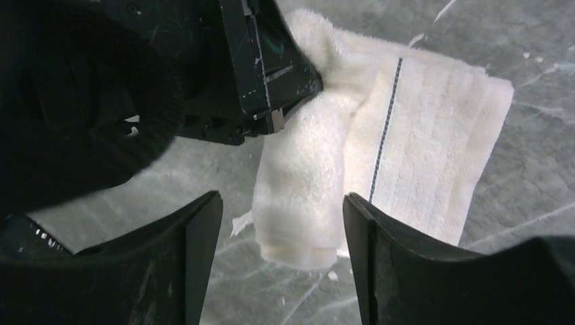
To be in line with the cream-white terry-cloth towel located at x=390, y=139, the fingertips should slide 7.5 centimeters right.
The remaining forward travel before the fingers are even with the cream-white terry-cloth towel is 6.5 centimeters.
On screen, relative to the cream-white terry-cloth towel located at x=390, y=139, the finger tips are lower.
